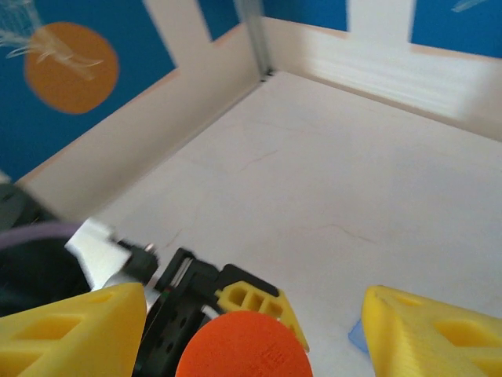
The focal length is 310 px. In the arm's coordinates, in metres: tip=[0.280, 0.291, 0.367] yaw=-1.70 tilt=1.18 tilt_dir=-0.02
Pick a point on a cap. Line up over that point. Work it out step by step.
Cap: at (243, 350)
Going straight down, the gripper lands at: (274, 328)
Gap right in the picture ≈ -0.011 m
Gap up in the picture ≈ -0.007 m
Picture right, in the arm's axes = (cos(yaw), sin(yaw)) = (cos(-1.70), sin(-1.70)) = (-0.129, -0.992)
Picture up, in the arm's axes = (-sin(yaw), cos(yaw)) = (0.992, -0.129)
Move = gap right × picture right + gap up × picture up = -0.011 × (-0.129, -0.992) + (-0.007) × (0.992, -0.129) = (-0.006, 0.012) m
Target = tip + move = (0.280, 0.291) + (-0.006, 0.012) = (0.274, 0.303) m
Length of the move = √((-0.006)² + 0.012²) = 0.013 m
Lined up before the move (within 0.02 m)? 0.013 < 0.02, so yes
